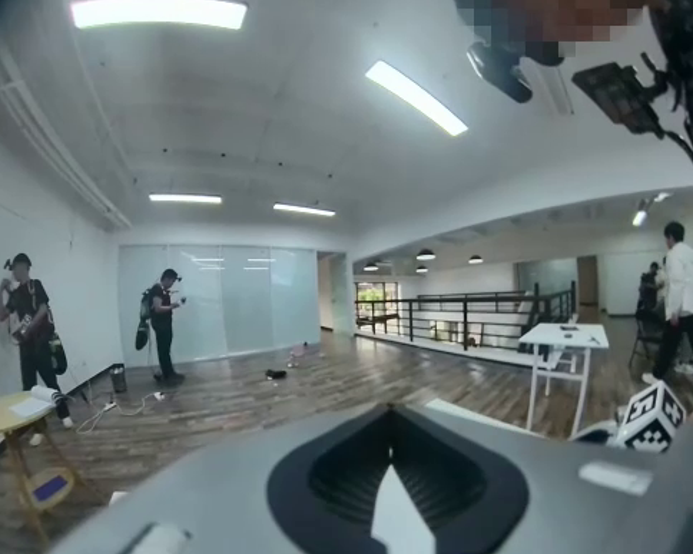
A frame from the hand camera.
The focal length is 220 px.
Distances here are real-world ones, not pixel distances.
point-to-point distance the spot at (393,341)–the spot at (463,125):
4.0 m.
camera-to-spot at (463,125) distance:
1.7 m.
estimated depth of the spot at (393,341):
4.5 m.
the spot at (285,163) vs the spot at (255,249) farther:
The spot at (255,249).
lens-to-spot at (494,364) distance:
2.5 m.
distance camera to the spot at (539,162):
2.0 m.
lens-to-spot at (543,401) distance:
1.3 m.
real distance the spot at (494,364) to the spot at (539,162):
2.9 m.
